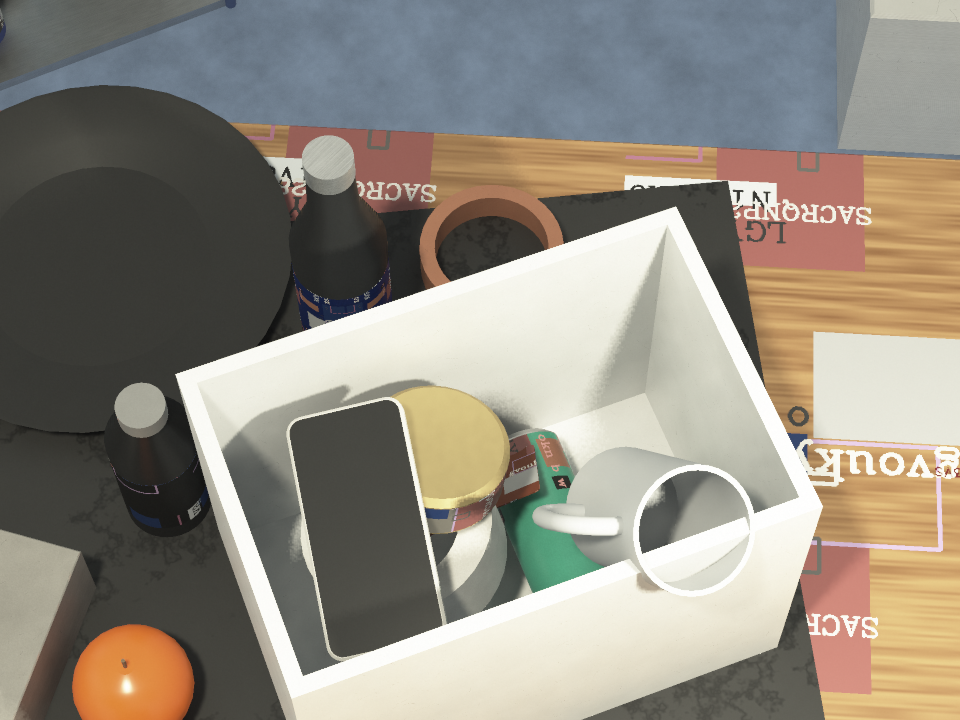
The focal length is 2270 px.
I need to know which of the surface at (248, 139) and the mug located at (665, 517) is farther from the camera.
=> the surface at (248, 139)
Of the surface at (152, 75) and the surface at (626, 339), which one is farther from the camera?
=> the surface at (152, 75)
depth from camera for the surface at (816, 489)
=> 1.46 m
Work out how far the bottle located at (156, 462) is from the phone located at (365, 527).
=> 0.16 m
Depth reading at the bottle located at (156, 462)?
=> 1.36 m
